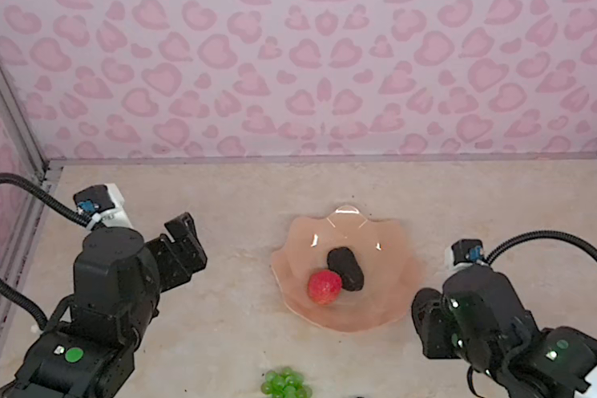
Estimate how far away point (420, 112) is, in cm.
118.6
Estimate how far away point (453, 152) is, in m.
1.263
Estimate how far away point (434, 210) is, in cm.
115.1
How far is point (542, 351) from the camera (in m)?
0.580
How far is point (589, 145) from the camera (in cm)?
124.9
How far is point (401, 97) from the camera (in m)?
1.154
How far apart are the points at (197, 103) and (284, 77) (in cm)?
18.0
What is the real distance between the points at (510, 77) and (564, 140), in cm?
22.4
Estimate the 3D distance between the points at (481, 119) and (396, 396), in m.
0.589
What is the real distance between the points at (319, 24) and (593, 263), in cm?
61.9
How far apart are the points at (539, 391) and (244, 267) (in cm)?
60.6
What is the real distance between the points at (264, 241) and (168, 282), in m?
0.422
